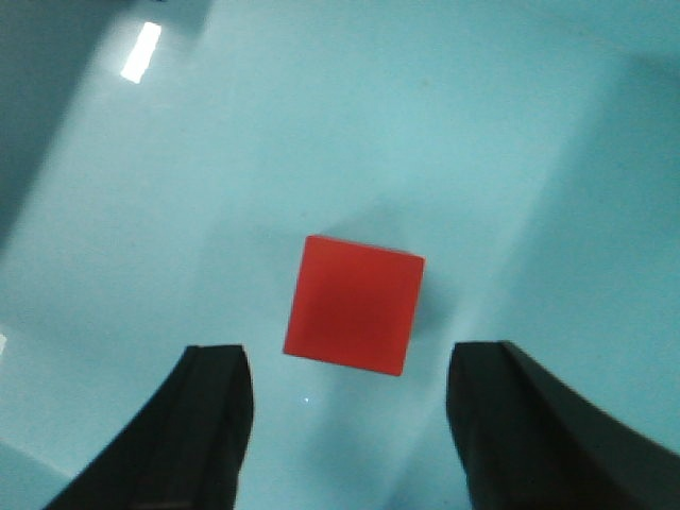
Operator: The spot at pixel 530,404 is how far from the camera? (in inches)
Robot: 3.5 in.
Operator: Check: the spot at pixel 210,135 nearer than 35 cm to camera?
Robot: Yes.
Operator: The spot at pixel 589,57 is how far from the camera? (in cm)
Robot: 19.3 cm.
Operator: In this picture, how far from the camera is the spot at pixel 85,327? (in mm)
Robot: 200 mm.
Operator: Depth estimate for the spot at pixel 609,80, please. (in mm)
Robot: 193 mm.
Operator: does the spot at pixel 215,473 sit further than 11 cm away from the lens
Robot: No.
